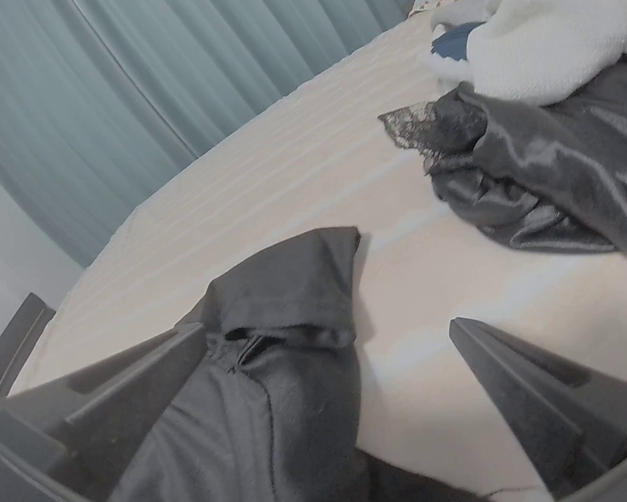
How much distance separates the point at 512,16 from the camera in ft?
0.30

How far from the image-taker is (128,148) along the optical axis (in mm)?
1339

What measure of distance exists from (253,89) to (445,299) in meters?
1.38

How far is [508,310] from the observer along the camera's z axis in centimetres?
10.2

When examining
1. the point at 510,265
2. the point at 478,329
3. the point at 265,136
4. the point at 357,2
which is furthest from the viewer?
the point at 357,2

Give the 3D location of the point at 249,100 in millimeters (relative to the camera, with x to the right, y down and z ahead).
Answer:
(-332, -744, 1216)

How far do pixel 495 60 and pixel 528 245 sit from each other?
101mm

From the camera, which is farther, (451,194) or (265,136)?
(265,136)

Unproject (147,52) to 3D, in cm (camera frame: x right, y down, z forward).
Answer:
(-85.7, -94.3, 99.9)

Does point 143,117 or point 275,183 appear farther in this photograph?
point 143,117

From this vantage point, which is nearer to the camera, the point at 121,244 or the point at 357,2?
the point at 121,244

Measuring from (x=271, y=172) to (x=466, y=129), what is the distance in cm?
30.9

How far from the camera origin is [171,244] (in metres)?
0.43

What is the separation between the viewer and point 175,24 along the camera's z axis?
3.028 feet

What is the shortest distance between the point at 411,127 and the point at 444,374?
119 millimetres

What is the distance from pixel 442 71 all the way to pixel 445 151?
9.2cm

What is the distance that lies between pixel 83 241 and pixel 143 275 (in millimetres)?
2086

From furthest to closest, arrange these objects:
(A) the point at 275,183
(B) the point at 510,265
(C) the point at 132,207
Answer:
(C) the point at 132,207
(A) the point at 275,183
(B) the point at 510,265

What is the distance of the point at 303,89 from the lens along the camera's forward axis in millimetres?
782

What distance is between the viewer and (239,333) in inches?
5.34

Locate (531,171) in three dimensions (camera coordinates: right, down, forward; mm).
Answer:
(95, -30, 94)

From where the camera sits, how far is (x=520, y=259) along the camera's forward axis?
11.0cm

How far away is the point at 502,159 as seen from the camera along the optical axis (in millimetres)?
102
